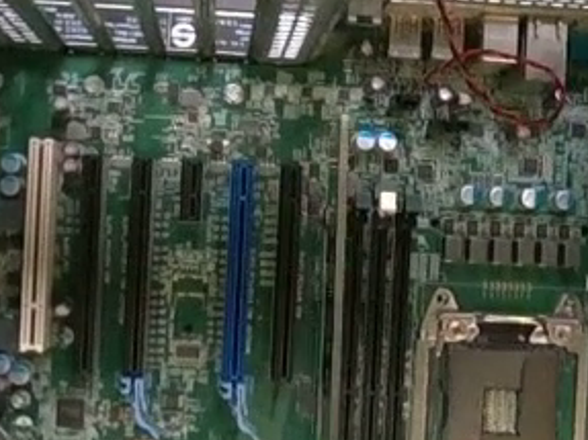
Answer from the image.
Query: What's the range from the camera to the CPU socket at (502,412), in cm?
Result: 35.1 centimetres
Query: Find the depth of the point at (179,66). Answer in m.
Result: 0.343 metres
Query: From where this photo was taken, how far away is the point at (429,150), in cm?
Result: 35.0 centimetres
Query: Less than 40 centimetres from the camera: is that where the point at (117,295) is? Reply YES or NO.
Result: YES
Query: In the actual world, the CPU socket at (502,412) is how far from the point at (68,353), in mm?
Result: 188 millimetres
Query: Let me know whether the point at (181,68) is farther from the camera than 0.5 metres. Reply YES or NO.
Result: NO
